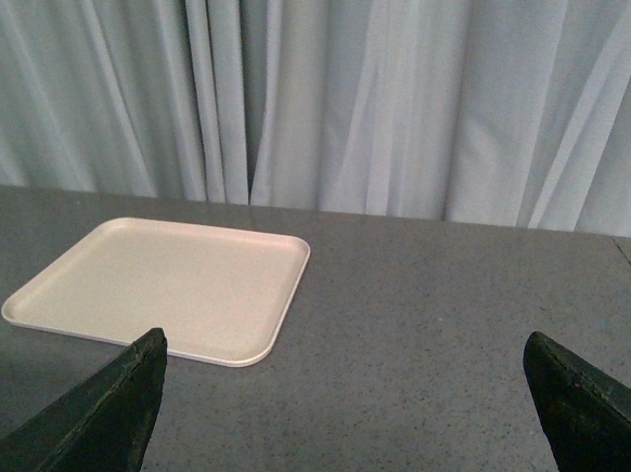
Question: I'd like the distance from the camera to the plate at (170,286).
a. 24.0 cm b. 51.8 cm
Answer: b.

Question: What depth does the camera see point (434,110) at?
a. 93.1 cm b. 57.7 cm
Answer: b.

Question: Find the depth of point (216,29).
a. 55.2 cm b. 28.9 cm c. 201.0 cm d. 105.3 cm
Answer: a.

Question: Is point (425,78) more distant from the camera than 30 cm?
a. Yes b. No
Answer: a.

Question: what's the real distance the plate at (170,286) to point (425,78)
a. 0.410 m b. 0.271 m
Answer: a.

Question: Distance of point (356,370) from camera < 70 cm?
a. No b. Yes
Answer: b.

